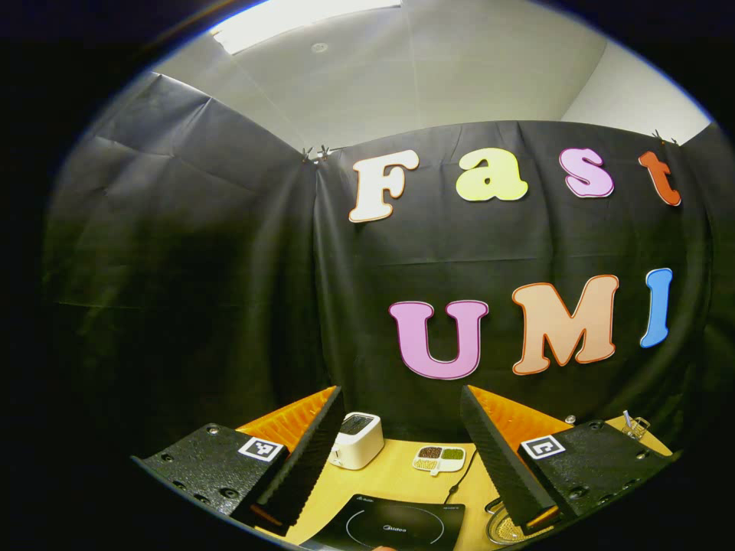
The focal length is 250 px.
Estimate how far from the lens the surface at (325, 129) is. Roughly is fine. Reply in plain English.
In this image, the depth of the surface at (325, 129) is roughly 143 centimeters.
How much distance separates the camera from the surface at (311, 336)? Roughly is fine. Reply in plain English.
Measured from the camera, the surface at (311, 336) is 88 centimeters away.
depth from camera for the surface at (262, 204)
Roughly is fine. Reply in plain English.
From the lens, the surface at (262, 204) is about 79 centimeters away.
